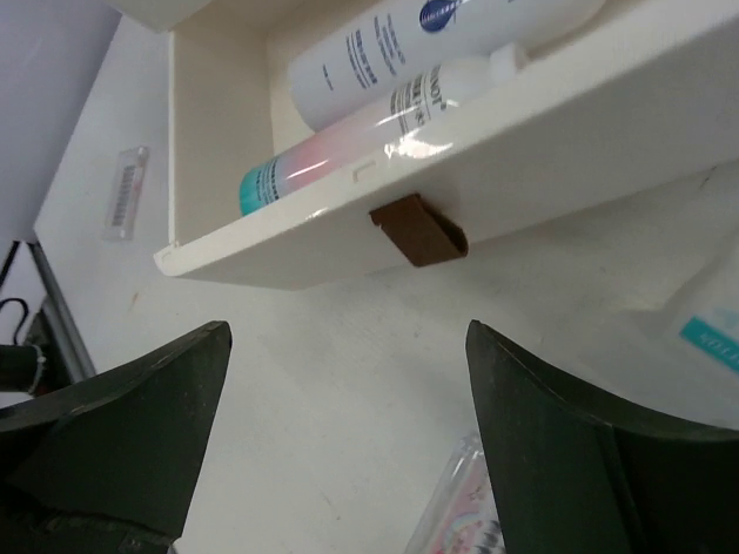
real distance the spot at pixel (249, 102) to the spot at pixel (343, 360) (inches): 7.0
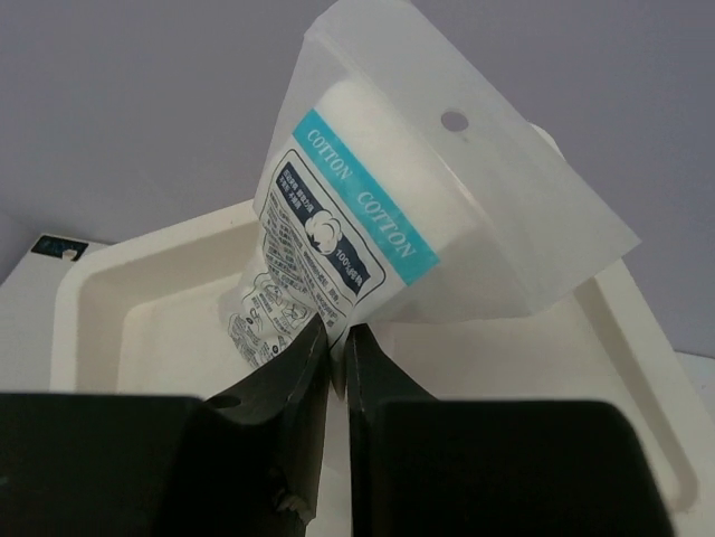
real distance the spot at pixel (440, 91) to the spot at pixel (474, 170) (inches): 1.1
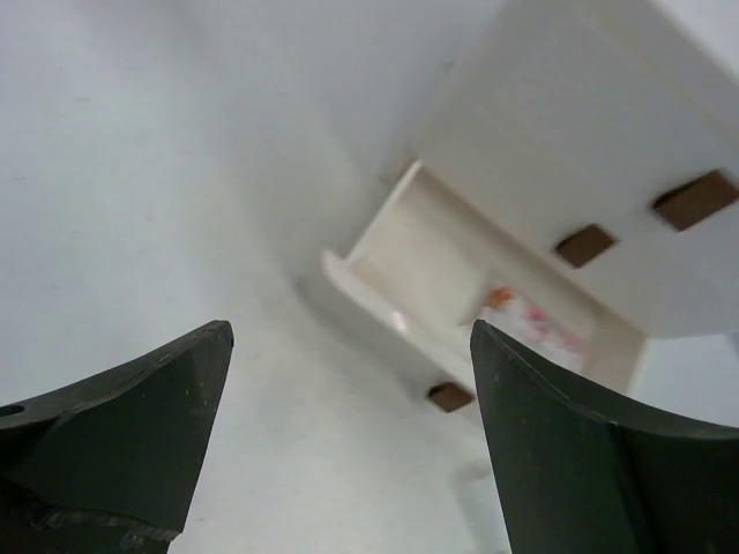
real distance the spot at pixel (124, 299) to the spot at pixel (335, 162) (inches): 7.8
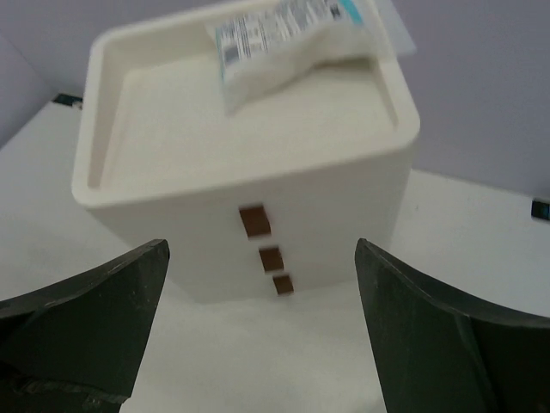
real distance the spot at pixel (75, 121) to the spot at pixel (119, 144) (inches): 21.6
